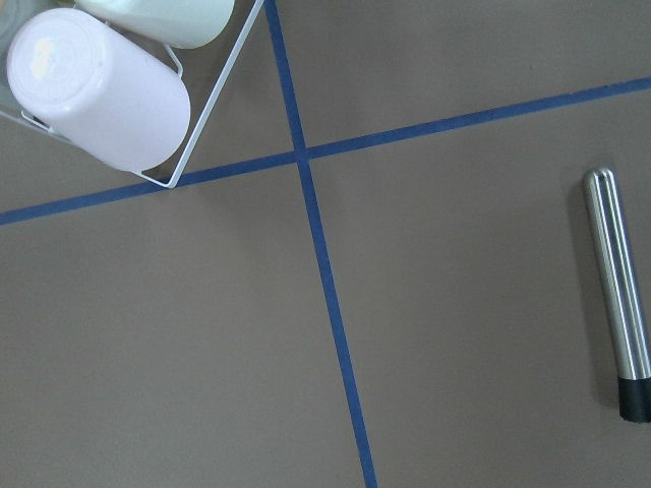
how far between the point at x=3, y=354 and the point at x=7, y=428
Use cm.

6.3 centimetres

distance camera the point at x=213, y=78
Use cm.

Around 39.4 centimetres.

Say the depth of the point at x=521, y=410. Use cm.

40.3 centimetres or so.

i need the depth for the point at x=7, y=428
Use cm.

It's roughly 39.4 centimetres from the lens.

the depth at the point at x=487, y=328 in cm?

Maybe 40.2 centimetres.

